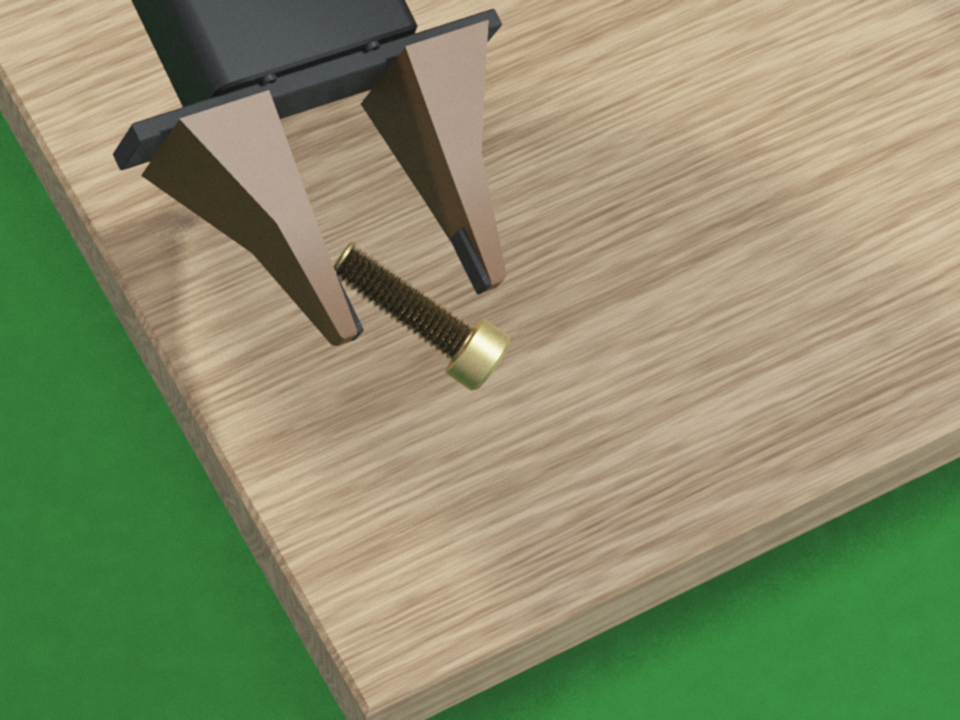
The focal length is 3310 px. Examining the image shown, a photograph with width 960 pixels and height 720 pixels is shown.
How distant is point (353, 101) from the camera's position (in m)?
1.10

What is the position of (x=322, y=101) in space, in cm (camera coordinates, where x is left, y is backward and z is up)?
(4.5, -93.9, 7.3)

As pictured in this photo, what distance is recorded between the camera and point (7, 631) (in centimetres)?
189.6

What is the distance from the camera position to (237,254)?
3.518 ft

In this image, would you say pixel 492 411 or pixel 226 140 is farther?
pixel 492 411

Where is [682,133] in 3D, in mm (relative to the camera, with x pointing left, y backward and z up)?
(-68, -1105, 76)

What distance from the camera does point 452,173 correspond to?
3.043ft

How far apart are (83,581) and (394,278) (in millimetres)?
1031

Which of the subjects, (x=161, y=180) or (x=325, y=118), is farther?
(x=325, y=118)

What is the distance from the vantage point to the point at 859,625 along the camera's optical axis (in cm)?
193.1

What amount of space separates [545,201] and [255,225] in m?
0.20

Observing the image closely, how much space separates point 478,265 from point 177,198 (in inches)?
3.39

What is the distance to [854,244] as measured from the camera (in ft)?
3.57

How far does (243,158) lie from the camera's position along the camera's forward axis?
0.90 meters

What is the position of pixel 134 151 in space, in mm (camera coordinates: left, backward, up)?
(94, -902, 57)

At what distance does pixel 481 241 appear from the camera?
3.045 feet

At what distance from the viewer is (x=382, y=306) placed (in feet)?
3.01

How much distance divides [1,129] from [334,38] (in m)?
1.16

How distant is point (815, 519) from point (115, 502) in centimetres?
93.5

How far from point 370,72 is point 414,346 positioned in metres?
0.15
